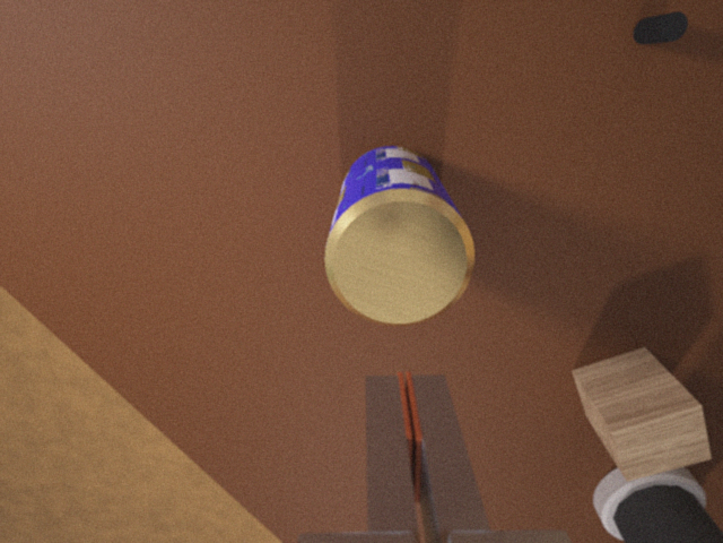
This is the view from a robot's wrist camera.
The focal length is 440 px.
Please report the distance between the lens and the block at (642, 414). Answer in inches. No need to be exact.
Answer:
Close to 12 in.
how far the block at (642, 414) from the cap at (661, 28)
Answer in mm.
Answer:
That's roughly 237 mm.
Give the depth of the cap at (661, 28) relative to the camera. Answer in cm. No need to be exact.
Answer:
Estimated at 23 cm.
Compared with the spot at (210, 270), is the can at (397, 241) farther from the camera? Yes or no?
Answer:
no
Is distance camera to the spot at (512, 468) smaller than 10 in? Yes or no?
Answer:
no
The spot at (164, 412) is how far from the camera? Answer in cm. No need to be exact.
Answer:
That's 39 cm.
